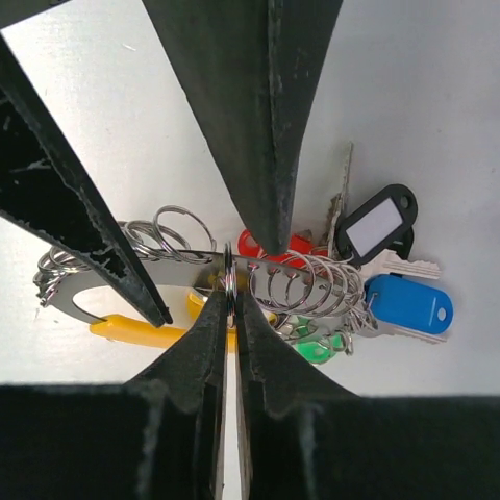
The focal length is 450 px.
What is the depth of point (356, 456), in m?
0.031
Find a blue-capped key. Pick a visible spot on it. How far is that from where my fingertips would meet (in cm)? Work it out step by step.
Where the fingertips would meet: at (231, 302), depth ≈ 14.9 cm
Blue-capped key: at (409, 304), depth ≈ 20.3 cm
Forward = object depth − fingertip depth = 20.3 − 14.9 = 5.4 cm
Right of the fingertips ≈ 8.0 cm
Down from the fingertips ≈ 0.7 cm
Straight-line distance = √(forward² + right² + down²) = √(5.4² + 8.0² + 0.7²) = 9.7 cm
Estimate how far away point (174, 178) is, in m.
0.205
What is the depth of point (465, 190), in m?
0.209
